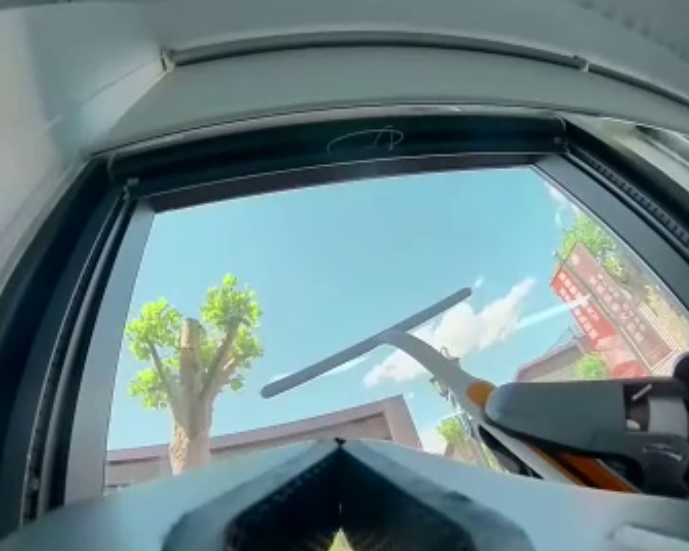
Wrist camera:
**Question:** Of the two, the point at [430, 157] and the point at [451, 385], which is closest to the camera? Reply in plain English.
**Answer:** I'd say the point at [451, 385].

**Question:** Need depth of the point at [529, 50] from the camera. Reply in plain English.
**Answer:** Somewhere near 1040 millimeters.

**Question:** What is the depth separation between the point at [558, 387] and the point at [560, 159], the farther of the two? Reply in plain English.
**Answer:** It's 383 millimeters farther away.

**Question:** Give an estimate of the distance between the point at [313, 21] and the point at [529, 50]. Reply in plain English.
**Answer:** It's about 898 millimeters.

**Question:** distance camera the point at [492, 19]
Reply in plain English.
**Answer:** 969 millimeters, roughly.

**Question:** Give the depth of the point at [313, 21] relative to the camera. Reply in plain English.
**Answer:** I'd say 849 millimeters.

